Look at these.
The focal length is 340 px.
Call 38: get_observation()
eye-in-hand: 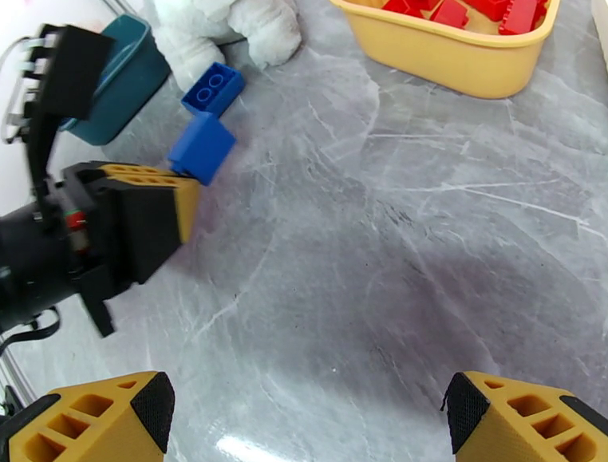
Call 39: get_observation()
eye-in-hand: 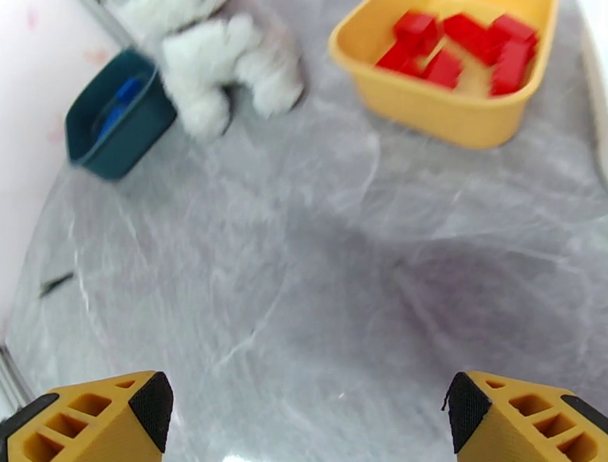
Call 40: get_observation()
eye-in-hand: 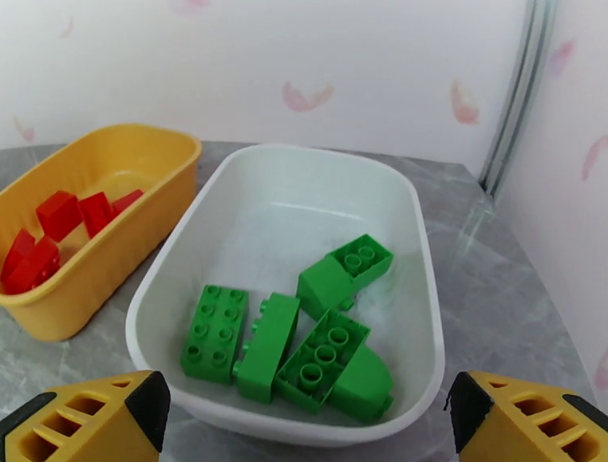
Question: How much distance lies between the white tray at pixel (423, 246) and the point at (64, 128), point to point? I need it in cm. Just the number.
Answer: 53.1

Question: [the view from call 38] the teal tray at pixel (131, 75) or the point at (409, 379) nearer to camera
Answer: point at (409, 379)

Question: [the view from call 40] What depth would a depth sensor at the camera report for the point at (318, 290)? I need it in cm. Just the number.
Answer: 22.4

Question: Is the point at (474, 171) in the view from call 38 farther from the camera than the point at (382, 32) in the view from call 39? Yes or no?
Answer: No.

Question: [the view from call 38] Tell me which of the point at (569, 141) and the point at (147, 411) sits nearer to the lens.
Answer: point at (147, 411)

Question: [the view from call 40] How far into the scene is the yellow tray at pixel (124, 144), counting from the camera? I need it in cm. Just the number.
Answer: 33.2

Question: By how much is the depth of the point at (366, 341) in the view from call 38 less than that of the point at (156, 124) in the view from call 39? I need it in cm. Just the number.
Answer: 17.9

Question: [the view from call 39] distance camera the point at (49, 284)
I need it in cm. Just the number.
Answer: 35.7

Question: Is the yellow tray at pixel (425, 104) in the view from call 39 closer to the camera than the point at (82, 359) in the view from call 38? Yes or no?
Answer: Yes.

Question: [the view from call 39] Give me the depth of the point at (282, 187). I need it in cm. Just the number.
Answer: 26.9

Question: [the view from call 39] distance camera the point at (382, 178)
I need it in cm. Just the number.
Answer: 23.9

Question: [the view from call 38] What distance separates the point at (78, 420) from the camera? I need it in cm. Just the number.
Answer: 5.5

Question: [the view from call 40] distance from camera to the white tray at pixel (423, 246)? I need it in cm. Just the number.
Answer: 21.3

